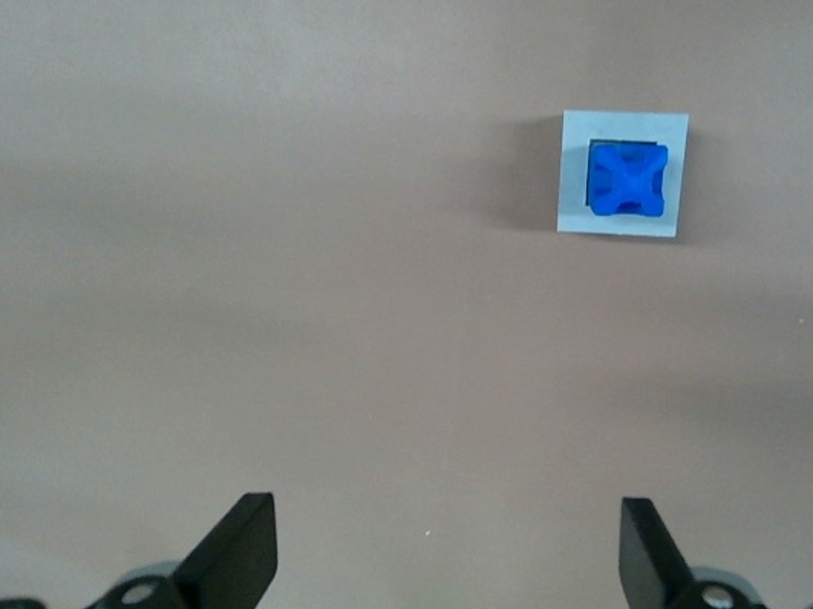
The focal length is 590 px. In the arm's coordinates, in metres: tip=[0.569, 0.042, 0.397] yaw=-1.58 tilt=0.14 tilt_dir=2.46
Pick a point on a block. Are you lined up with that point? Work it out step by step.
Block: at (622, 158)
Going straight down, the gripper lands at: (524, 248)
Gap right in the image ≈ 0.071 m
Gap up in the image ≈ 0.082 m
Image right, in the arm's axes = (cos(yaw), sin(yaw)) = (cos(-1.58), sin(-1.58)) = (-0.009, -1.000)
Image up, in the arm's axes = (-sin(yaw), cos(yaw)) = (1.000, -0.009)
Move = gap right * image right + gap up * image up = 0.071 * (-0.009, -1.000) + 0.082 * (1.000, -0.009) = (0.081, -0.072) m
Goal = tip + move = (0.569, 0.042) + (0.081, -0.072) = (0.650, -0.030) m
Distance to move = sqrt(0.081^2 + (-0.072)^2) = 0.108 m
Lined up (within 0.02 m)? 0.108 >= 0.02, so no
